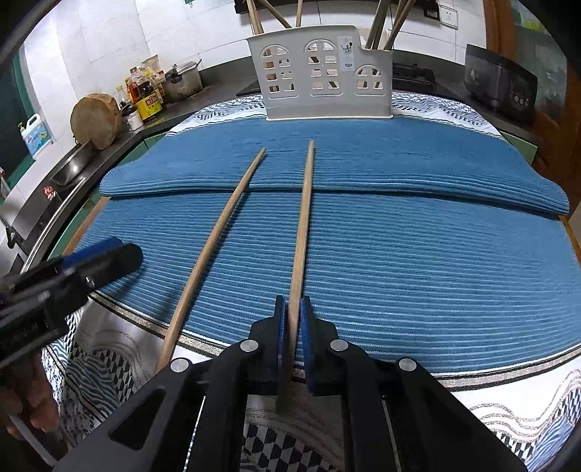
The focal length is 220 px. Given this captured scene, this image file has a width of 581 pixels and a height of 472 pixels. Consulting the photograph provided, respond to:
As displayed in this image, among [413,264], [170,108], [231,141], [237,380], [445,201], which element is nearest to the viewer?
[237,380]

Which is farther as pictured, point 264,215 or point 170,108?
point 170,108

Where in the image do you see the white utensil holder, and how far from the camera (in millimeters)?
[328, 82], 235 millimeters

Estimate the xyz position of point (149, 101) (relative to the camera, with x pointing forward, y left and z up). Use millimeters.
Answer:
(684, 620, 647)

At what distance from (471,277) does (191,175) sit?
280 millimetres

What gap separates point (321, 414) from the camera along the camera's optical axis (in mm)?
90

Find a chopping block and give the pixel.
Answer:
[96, 120]

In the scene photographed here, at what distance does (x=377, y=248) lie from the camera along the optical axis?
0.145 metres

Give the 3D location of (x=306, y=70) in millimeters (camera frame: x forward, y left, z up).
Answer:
(227, -22, 232)

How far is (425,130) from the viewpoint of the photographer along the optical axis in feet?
0.757

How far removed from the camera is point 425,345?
0.100m

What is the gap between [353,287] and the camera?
0.131m

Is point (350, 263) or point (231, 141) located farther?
point (231, 141)

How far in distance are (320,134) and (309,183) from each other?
10.6 centimetres

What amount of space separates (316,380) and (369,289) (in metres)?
0.076

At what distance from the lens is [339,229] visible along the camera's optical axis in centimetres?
16.0

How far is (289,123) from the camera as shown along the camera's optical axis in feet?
0.927

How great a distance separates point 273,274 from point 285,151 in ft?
0.491

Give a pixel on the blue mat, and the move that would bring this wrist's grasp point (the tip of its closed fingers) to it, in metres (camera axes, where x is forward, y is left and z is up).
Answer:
(435, 260), offset (0.001, -0.099, 0.027)

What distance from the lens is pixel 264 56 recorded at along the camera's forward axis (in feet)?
0.712
